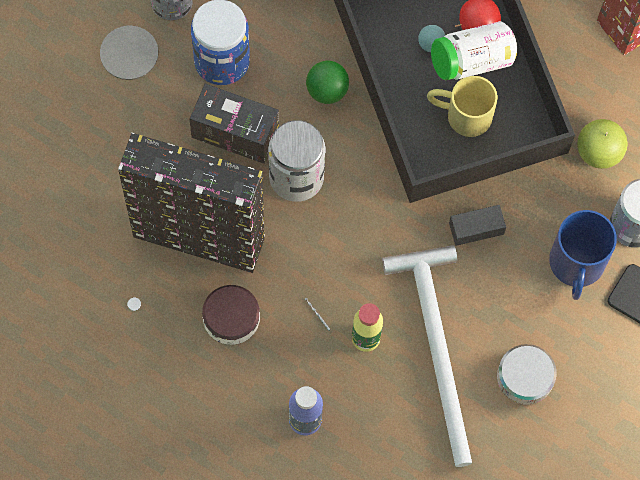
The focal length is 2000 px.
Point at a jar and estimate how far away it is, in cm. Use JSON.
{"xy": [220, 42], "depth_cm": 297.7}
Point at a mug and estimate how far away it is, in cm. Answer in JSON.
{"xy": [582, 249], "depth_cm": 302.4}
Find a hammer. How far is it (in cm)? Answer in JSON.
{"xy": [436, 337], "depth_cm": 295.3}
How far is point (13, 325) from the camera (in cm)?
297.5
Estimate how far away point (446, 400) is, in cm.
292.4
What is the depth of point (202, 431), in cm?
292.8
